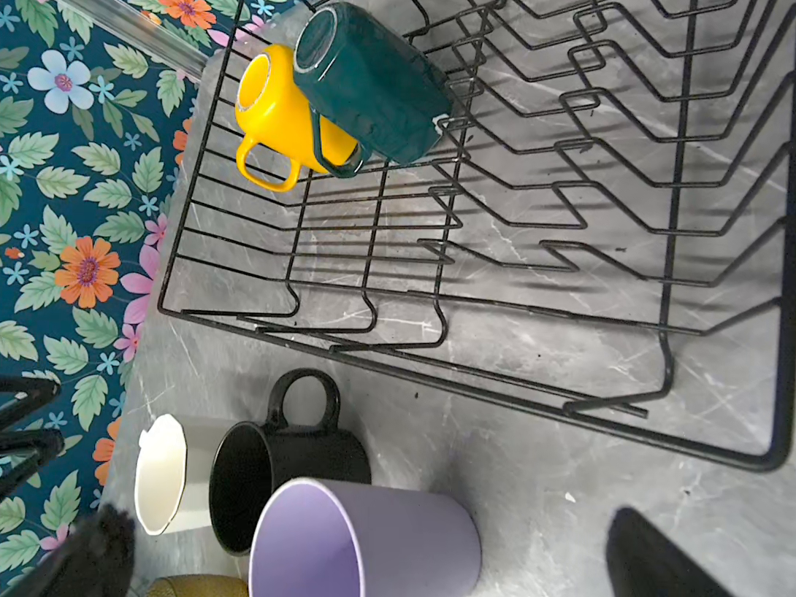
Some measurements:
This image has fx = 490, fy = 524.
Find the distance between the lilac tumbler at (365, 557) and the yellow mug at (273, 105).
The direct distance between the lilac tumbler at (365, 557) and the yellow mug at (273, 105) works out to 316 millimetres.
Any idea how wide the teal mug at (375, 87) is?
Measured across, the teal mug at (375, 87) comes to 101 millimetres.
